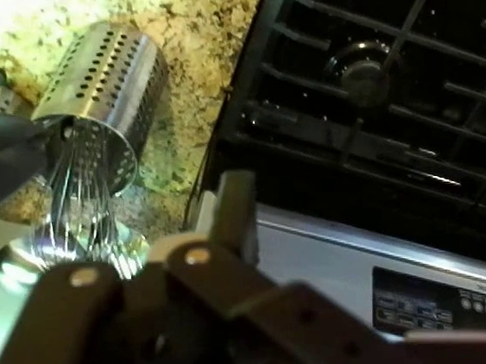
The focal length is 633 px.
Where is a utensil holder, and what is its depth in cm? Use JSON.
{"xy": [110, 76], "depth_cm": 68.2}
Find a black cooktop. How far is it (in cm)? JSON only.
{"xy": [471, 31], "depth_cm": 74.1}
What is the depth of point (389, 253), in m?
0.807
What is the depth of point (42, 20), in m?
0.762
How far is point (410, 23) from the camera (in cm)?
72.5
